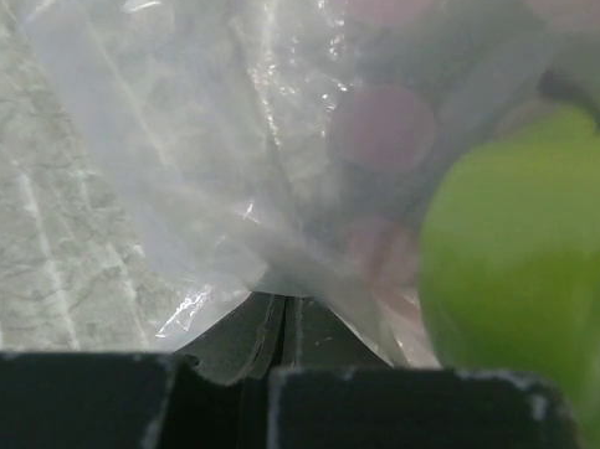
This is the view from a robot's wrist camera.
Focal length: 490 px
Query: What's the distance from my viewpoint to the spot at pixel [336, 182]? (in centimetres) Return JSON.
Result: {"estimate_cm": 14.3}
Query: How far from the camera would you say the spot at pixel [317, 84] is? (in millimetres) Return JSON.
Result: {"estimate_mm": 127}
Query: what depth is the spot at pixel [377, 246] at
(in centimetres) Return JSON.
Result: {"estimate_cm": 15.1}
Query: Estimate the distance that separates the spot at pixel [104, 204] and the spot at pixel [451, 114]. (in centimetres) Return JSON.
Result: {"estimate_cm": 12.1}
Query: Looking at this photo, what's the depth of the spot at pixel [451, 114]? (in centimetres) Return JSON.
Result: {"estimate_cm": 12.3}
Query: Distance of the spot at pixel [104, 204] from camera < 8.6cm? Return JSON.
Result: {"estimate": false}
